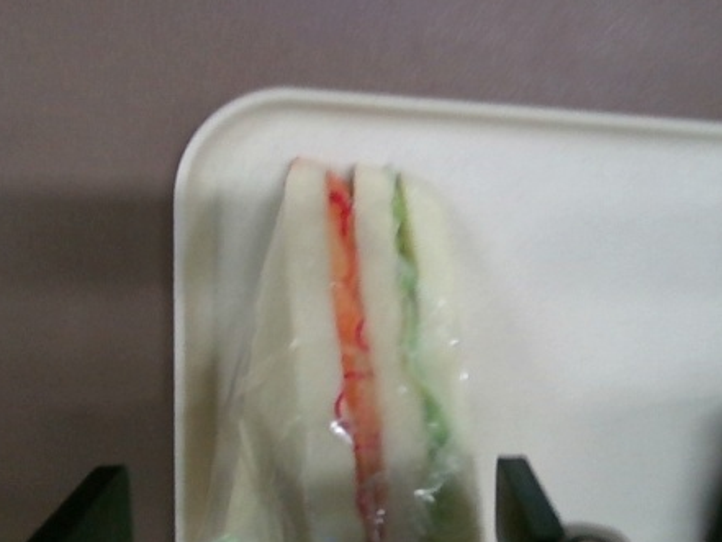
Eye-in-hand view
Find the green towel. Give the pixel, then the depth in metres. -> I can't find the green towel in this picture.
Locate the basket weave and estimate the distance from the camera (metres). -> I can't see the basket weave here.
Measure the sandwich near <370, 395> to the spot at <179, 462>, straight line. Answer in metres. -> 0.093 meters
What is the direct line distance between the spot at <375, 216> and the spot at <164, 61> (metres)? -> 0.081 meters
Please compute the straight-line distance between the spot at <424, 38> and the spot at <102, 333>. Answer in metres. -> 0.142 meters
